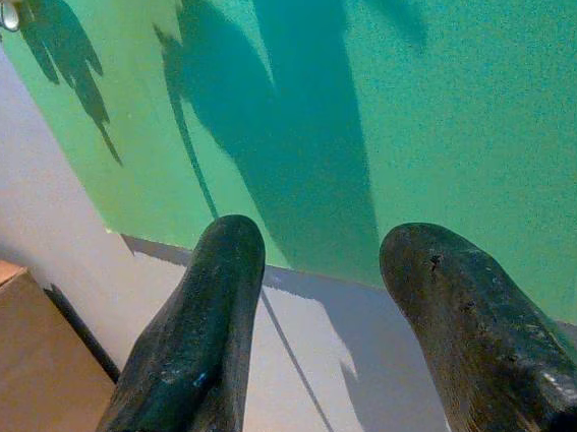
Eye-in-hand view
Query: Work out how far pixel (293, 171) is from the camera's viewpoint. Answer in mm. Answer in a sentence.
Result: From where the picture was taken, pixel (293, 171) is about 245 millimeters away.
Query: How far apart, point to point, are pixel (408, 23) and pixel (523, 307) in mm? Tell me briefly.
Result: Straight-line distance, pixel (408, 23) to pixel (523, 307): 140 millimeters.
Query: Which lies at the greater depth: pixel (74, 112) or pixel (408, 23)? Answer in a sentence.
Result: Of pixel (74, 112) and pixel (408, 23), the one farther from the camera is pixel (74, 112).
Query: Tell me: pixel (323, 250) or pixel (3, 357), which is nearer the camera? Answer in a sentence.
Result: Between pixel (323, 250) and pixel (3, 357), the one closer to the camera is pixel (323, 250).
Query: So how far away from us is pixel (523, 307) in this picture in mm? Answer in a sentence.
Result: Along the camera's viewing axis, pixel (523, 307) is 64 millimeters out.
